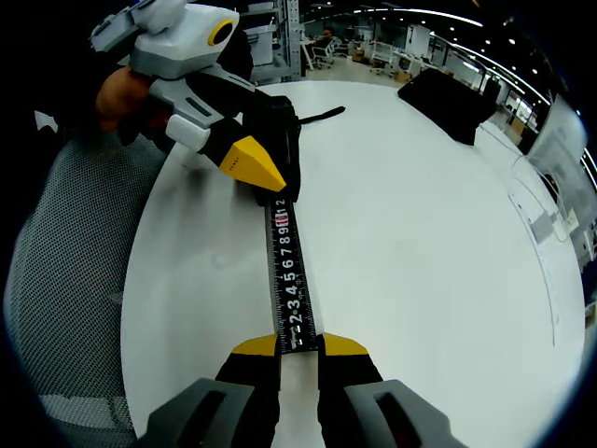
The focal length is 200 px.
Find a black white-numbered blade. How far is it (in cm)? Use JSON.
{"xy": [291, 299], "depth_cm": 11.5}
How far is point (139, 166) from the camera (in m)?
0.213
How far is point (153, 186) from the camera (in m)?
0.216
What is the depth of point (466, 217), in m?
0.173
